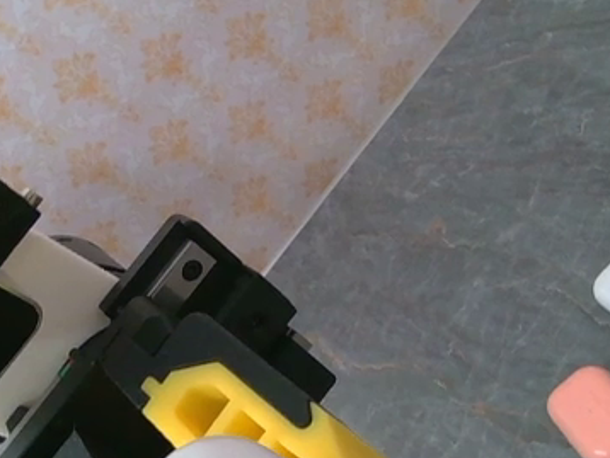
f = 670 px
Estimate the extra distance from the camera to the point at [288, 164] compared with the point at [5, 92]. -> around 16.3 cm
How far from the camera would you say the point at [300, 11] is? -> around 75.4 cm
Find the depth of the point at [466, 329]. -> around 53.0 cm
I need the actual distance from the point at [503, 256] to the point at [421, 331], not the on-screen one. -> around 8.8 cm
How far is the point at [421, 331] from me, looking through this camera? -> around 56.2 cm
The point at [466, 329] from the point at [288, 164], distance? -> around 36.3 cm
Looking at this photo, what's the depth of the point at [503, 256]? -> around 54.2 cm
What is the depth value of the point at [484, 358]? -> around 50.5 cm
